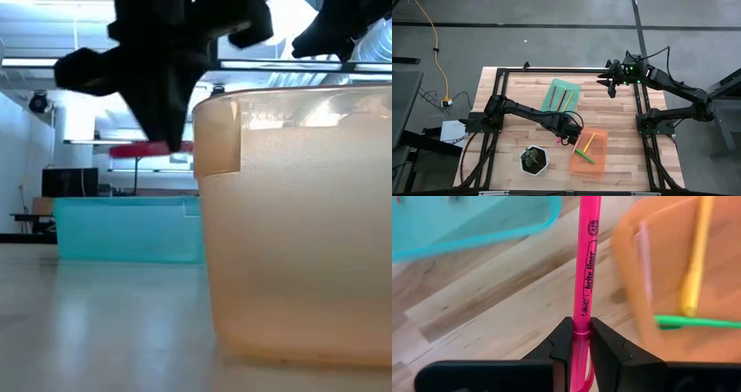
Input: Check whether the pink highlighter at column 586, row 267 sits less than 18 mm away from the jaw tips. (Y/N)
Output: N
